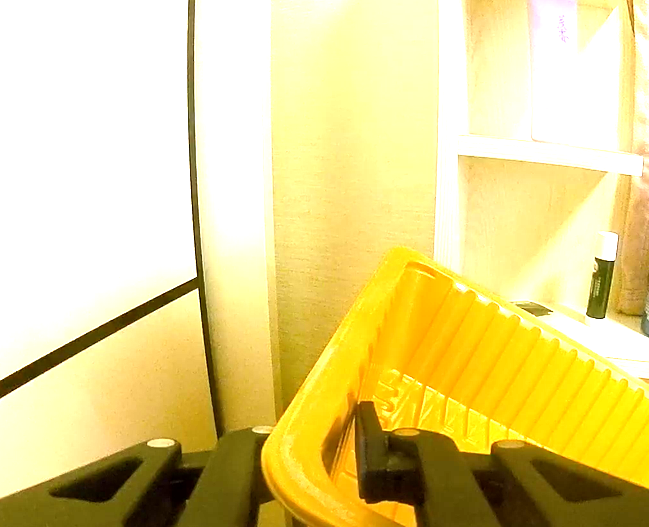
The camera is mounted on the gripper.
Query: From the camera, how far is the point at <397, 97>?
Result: Estimated at 0.357 metres.
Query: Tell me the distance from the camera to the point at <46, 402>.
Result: Roughly 0.245 metres.
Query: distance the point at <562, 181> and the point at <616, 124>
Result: I get 0.066 metres.
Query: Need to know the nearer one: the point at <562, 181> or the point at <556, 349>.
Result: The point at <556, 349> is closer.
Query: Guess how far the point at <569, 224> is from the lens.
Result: It's roughly 0.339 metres from the lens.
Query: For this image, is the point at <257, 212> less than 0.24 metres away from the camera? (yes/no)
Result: no
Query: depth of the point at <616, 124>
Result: Somewhere near 0.307 metres.
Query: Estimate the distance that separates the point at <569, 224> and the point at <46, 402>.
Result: About 0.389 metres apart.
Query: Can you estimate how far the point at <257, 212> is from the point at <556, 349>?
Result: roughly 0.246 metres
